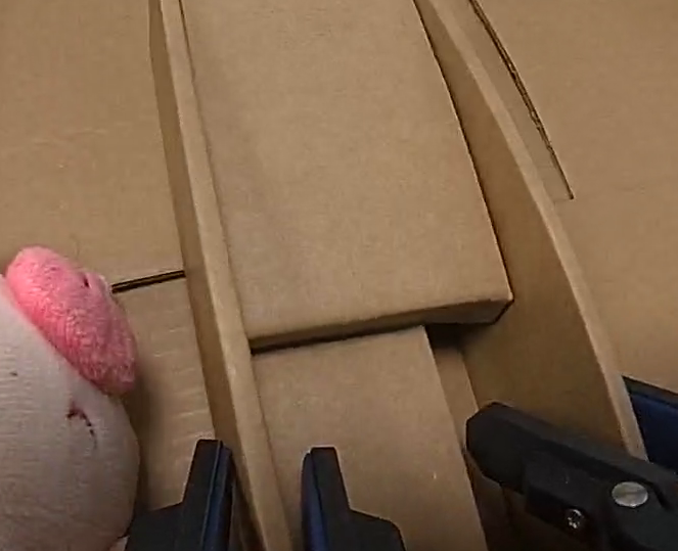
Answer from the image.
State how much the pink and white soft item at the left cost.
The photo can't show what it cost, so I can't tell.
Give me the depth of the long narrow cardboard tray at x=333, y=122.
6.4 inches
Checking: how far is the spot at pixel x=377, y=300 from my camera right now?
5.8 inches
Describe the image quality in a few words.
Slightly soft, but mostly clear.
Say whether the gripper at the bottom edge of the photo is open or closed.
The gripper is open, with a gap between its two dark fingers.
